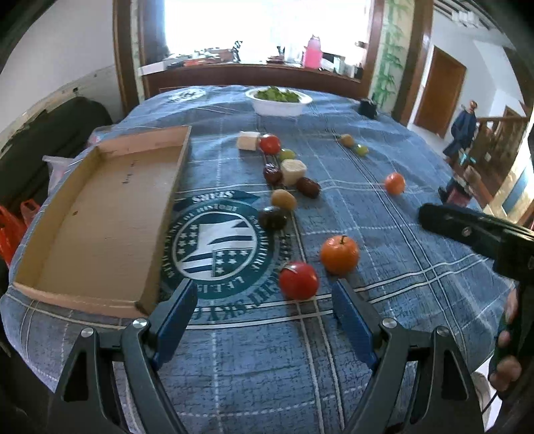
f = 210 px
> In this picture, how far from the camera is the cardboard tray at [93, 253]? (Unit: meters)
0.165 m.
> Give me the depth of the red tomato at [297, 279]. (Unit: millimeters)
144 mm.
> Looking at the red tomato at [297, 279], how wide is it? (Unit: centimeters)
3.0 cm.
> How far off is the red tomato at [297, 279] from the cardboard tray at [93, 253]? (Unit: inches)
8.3 in.
